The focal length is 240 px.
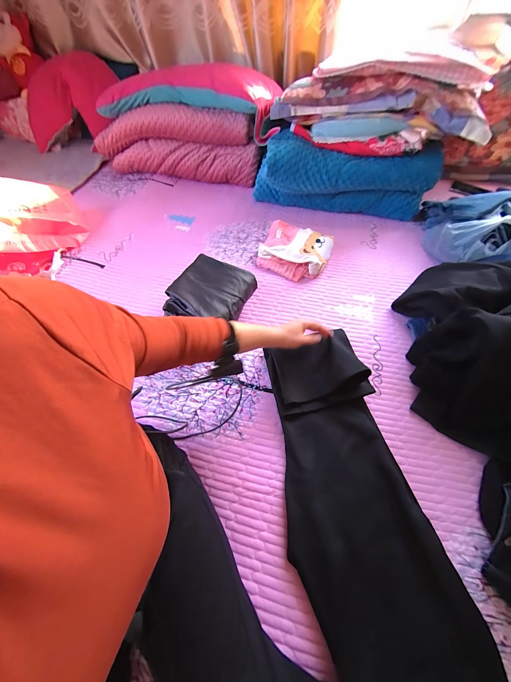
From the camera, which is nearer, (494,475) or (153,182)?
(494,475)

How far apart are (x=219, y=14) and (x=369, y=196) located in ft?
3.099

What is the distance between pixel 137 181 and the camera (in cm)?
114.3

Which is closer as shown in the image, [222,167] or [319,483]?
[319,483]

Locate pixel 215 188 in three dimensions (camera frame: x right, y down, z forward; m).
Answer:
(-0.187, -0.704, 1.132)

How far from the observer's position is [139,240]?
0.928 metres

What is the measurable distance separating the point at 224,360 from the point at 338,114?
3.142 ft

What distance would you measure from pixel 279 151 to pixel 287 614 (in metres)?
1.217

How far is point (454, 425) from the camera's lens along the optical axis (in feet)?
1.721

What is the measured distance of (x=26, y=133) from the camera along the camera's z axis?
130.0 cm

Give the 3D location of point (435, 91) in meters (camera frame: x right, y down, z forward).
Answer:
(0.548, -0.758, 0.745)

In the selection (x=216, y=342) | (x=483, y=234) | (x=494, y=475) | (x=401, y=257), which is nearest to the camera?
(x=216, y=342)

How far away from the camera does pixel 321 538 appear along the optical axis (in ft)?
1.385

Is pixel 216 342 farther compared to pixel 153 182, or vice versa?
pixel 153 182

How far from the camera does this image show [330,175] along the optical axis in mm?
869

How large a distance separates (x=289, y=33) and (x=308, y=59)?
0.121 m

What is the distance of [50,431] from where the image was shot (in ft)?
0.543

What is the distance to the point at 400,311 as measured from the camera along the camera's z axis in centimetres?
70.9

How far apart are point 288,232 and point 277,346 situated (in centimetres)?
54.3

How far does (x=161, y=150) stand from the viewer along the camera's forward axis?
105.3 centimetres

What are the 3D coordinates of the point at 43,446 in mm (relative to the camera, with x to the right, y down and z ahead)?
(-140, 69, 161)

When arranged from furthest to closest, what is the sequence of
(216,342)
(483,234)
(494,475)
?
(483,234) → (494,475) → (216,342)

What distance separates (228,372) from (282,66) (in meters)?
1.356
